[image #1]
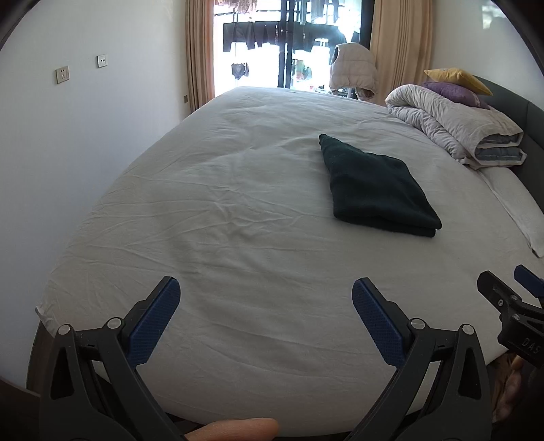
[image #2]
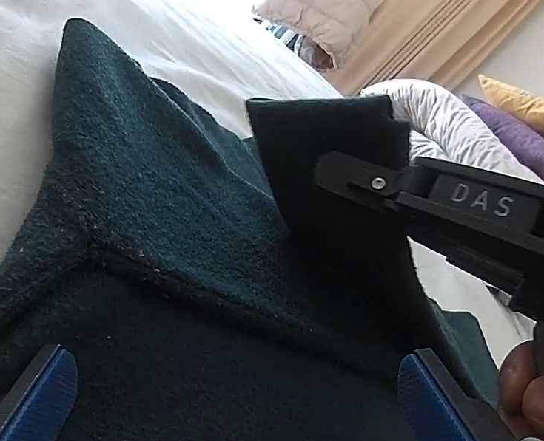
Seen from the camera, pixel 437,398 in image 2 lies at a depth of 9.0 centimeters.
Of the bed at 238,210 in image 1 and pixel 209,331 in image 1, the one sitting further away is the bed at 238,210 in image 1.
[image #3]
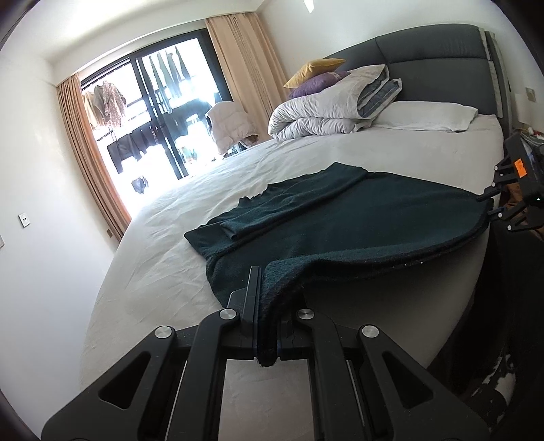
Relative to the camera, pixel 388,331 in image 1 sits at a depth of 6.7 centimeters.
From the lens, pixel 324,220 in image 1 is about 31.3 centimeters away.
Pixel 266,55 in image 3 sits 206.1 centimeters from the camera.
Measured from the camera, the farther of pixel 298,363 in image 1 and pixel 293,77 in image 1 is pixel 293,77 in image 1.
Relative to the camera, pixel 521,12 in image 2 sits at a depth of 218.2 centimeters.
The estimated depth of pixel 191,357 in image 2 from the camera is 13.7 centimeters.
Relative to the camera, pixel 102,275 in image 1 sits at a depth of 20.5 centimeters.
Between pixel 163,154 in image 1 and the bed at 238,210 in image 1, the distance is 26.9 centimeters.
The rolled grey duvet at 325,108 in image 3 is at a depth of 104.6 centimeters.
